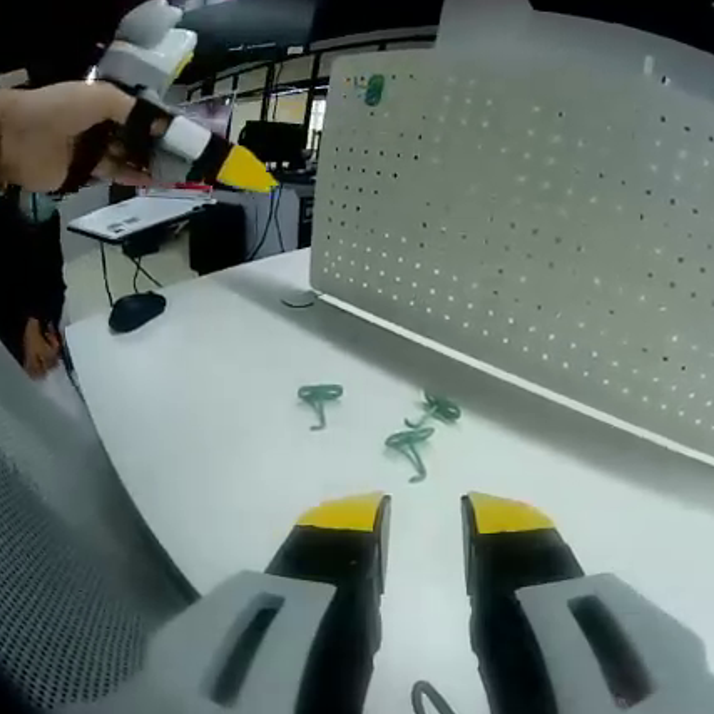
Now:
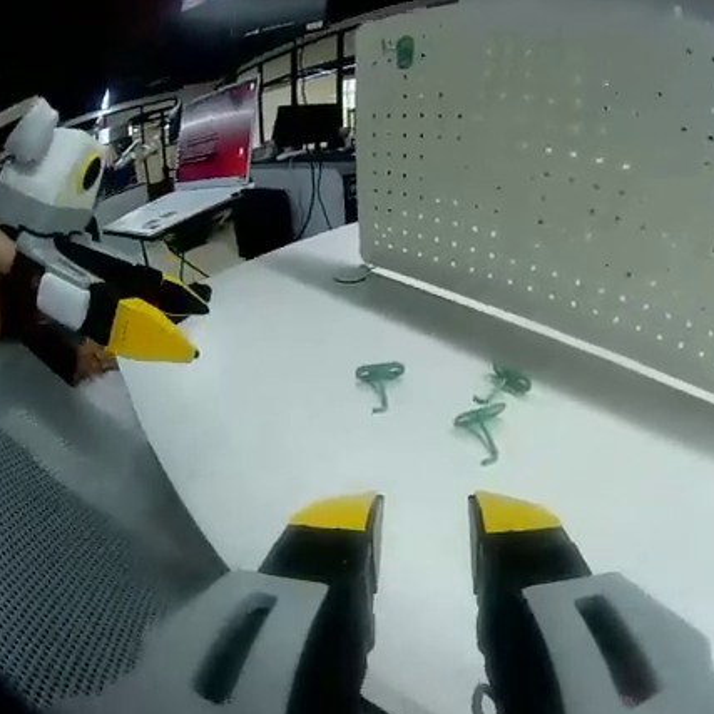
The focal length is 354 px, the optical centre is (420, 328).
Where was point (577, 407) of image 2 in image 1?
[504, 436]
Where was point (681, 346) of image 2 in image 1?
[608, 384]
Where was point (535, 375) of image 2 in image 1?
[462, 404]
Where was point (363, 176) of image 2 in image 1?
[320, 205]
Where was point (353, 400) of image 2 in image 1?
[292, 418]
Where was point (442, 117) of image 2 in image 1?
[400, 157]
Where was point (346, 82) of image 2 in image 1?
[316, 103]
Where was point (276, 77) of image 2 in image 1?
[250, 90]
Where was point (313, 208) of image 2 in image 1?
[269, 228]
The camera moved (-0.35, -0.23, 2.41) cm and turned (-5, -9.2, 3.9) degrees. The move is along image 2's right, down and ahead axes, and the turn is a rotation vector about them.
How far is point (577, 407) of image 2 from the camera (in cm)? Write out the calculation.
Same point in image 1: (504, 436)
Lens distortion: too large to triangulate
Estimated depth ≈ 29.6 cm
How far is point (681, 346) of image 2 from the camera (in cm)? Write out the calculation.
Same point in image 1: (608, 384)
Lens distortion: too large to triangulate
Estimated depth ≈ 29.2 cm
